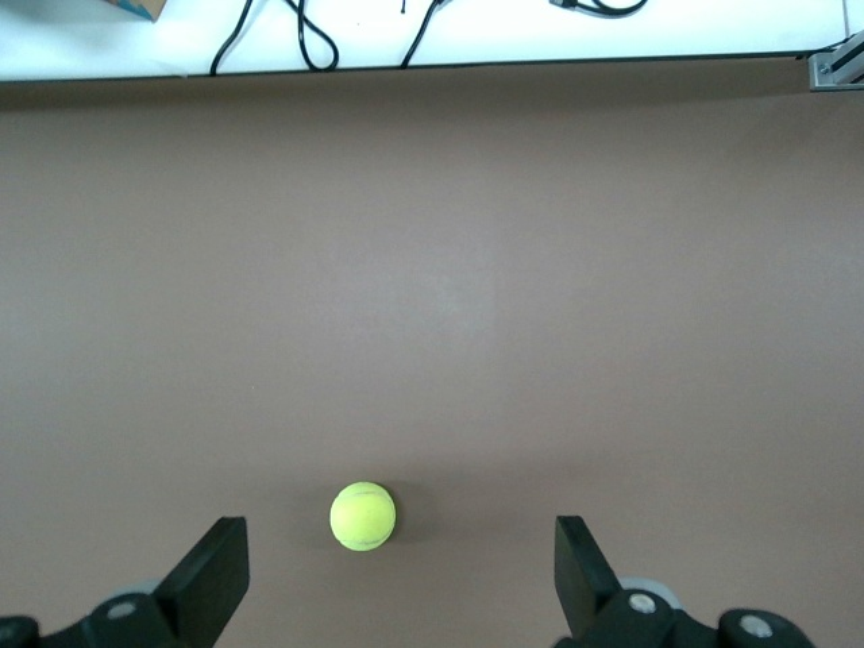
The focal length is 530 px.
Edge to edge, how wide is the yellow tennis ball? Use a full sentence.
Edge to edge, the yellow tennis ball spans 0.063 m.
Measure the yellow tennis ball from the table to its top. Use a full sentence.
The yellow tennis ball rises 0.041 m from the table.
